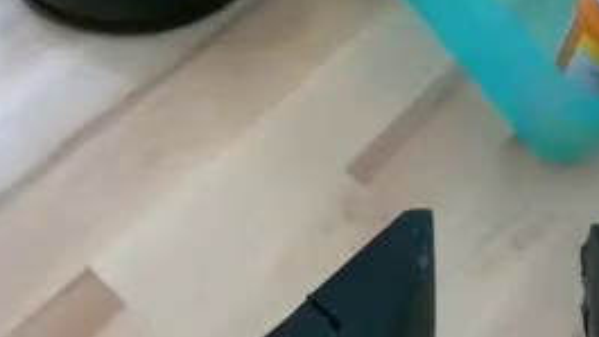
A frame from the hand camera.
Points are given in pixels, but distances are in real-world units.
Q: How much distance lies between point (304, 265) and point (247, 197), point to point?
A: Approximately 1.5 inches.
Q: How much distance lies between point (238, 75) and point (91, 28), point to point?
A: Approximately 2.8 inches.
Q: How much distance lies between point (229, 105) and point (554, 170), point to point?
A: Approximately 5.8 inches.
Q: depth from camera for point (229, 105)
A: Approximately 13.2 inches.
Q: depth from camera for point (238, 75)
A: The camera is 13.5 inches from point (238, 75).
